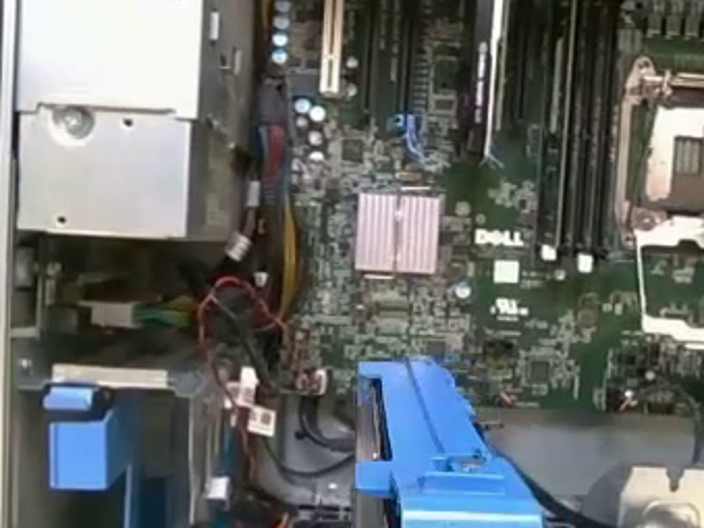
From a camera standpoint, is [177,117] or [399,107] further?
[399,107]

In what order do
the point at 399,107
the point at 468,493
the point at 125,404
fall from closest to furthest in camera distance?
1. the point at 468,493
2. the point at 125,404
3. the point at 399,107

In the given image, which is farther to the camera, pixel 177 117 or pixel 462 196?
pixel 462 196

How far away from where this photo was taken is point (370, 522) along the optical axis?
4.47 inches

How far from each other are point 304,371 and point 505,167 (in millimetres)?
161

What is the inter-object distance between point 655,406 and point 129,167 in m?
0.33

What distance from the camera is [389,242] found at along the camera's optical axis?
0.46 meters

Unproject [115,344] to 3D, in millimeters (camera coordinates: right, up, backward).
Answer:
(-102, -35, -353)

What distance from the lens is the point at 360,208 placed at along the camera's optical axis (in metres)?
0.46

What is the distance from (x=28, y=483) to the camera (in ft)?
1.11

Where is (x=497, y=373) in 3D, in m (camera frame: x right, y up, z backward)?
(0.083, -0.062, -0.467)

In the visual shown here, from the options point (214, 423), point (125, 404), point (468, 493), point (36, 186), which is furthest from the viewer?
point (214, 423)

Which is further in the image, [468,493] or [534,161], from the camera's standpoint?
[534,161]

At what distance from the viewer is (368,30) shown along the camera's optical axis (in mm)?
453

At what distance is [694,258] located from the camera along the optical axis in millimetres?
466

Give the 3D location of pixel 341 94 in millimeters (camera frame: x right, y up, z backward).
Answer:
(-6, 93, -460)

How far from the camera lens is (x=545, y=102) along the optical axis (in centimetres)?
46.2

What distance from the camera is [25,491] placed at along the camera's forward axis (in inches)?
13.26

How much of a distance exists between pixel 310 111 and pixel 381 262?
0.09 m

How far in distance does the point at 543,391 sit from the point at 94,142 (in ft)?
0.93

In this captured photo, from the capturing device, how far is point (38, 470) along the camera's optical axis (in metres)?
0.34

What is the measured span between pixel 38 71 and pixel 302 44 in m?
0.18

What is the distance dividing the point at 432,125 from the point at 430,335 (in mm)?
117
